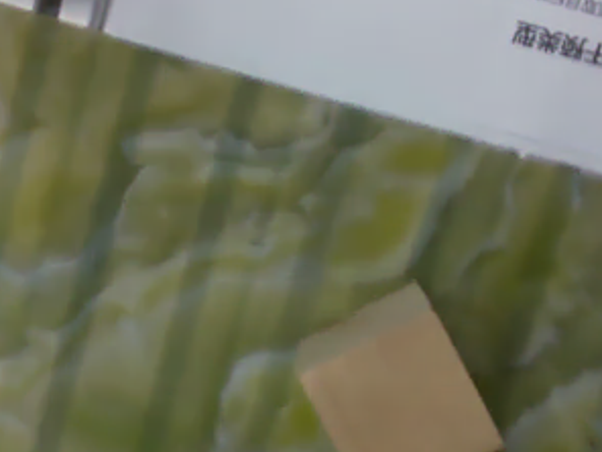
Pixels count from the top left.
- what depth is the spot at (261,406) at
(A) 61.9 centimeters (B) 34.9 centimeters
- (B) 34.9 centimeters
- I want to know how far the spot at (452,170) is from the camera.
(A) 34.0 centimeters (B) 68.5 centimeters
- (A) 34.0 centimeters
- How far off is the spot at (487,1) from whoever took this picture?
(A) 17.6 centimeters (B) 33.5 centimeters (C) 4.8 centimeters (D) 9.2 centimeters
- (B) 33.5 centimeters
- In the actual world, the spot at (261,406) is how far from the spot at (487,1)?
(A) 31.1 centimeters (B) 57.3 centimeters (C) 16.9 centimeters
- (C) 16.9 centimeters
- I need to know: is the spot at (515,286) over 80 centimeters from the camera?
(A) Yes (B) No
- (B) No
